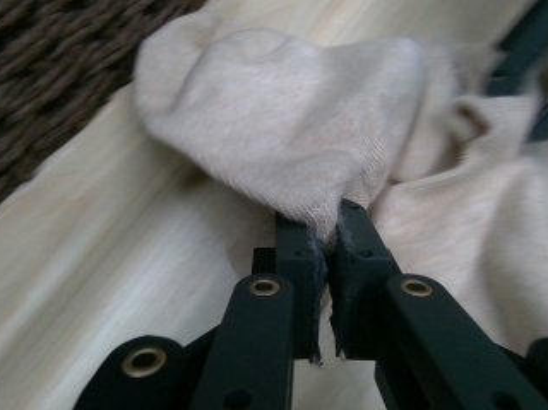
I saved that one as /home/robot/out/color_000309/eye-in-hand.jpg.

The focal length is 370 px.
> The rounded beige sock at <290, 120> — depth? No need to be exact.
4 in
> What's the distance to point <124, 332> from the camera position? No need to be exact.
4 in
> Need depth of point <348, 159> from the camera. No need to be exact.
4 in
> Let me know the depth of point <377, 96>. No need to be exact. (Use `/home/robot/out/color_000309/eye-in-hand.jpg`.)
4 in
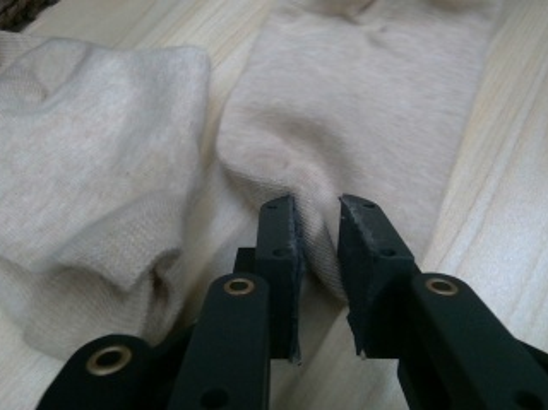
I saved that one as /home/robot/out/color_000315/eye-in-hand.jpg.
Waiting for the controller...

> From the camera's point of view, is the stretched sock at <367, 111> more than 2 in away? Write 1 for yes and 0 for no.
1
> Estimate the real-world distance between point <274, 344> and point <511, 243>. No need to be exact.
3 in
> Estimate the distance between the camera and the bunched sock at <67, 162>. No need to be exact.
4 in
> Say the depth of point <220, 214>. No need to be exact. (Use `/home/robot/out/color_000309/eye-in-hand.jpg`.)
5 in
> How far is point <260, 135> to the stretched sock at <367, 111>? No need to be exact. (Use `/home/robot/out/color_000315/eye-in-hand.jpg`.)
2 in
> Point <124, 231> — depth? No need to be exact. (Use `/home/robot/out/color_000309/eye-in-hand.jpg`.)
5 in
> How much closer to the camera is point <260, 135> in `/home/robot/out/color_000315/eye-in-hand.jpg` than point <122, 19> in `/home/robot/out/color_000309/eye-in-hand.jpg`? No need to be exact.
1 in
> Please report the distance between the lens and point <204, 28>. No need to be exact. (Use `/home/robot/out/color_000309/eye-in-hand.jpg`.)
5 in
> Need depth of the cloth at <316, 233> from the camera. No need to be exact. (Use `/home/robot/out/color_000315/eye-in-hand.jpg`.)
4 in
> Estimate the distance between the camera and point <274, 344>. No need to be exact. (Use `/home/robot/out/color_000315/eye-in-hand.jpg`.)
3 in
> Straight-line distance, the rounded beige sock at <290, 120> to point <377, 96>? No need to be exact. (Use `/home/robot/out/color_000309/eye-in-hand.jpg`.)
1 in
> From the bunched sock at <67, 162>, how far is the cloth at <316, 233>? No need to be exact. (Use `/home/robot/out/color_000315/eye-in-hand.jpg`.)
3 in
